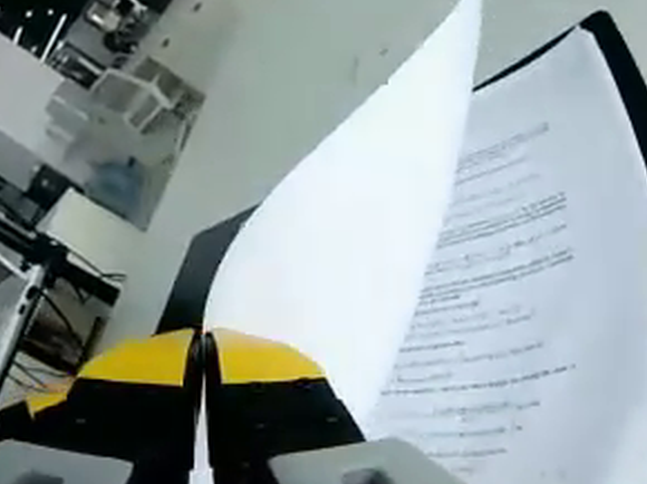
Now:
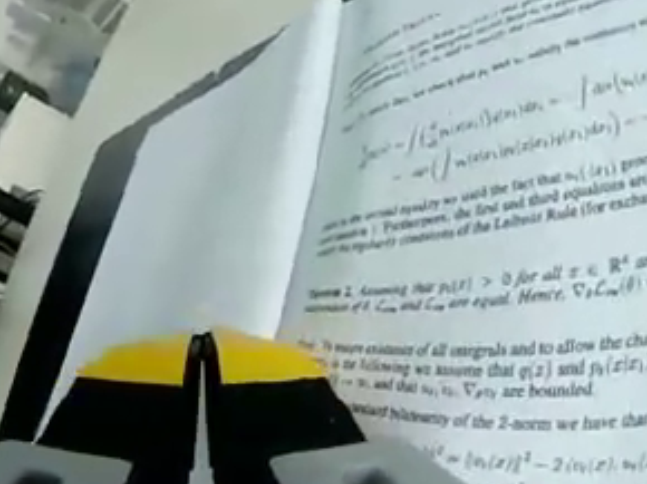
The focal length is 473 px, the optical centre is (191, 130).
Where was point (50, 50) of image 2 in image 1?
[87, 147]
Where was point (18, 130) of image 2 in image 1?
[71, 224]
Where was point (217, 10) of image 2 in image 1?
[278, 144]
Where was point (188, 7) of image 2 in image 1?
[252, 137]
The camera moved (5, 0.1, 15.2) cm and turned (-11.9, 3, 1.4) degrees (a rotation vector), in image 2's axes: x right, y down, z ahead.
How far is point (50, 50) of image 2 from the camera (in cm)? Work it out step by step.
Same point in image 1: (87, 147)
Lens distortion: too large to triangulate
Estimated depth: about 389.3 cm
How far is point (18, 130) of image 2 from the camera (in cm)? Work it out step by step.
Same point in image 1: (71, 224)
Lens distortion: too large to triangulate
Estimated depth: about 184.4 cm
